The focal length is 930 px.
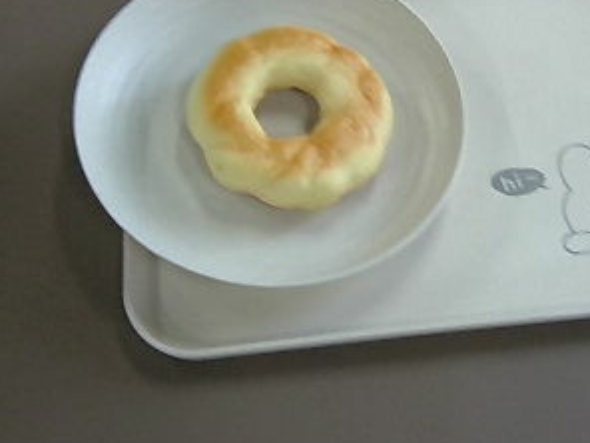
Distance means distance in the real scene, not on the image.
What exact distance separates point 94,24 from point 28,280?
161 millimetres

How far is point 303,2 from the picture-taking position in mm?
524

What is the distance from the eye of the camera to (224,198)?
0.473m

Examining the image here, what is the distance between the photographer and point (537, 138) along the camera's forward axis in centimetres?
49.4

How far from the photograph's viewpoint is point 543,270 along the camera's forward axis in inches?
18.05

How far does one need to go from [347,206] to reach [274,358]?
8.5cm

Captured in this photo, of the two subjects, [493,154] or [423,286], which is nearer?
[423,286]

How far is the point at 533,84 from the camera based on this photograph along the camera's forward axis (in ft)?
1.673

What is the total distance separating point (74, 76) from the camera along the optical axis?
1.724ft

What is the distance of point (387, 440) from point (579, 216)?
15.1cm

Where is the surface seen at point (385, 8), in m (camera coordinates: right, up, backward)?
(0.051, 0.119, -0.511)

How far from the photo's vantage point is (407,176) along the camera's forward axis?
1.573ft

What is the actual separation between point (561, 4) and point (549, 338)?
20.8cm

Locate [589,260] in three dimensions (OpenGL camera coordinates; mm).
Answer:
(147, -20, -460)

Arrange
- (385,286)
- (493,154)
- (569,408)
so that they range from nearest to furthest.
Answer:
(569,408), (385,286), (493,154)

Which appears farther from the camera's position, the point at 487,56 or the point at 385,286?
the point at 487,56

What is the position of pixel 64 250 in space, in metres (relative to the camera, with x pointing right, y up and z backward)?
(-0.115, -0.014, -0.476)

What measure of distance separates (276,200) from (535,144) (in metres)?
0.147

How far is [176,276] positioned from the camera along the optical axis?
1.520ft

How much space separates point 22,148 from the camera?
0.504m

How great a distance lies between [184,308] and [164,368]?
0.030 meters

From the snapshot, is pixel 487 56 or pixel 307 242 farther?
pixel 487 56

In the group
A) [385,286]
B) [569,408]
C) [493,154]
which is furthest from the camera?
[493,154]
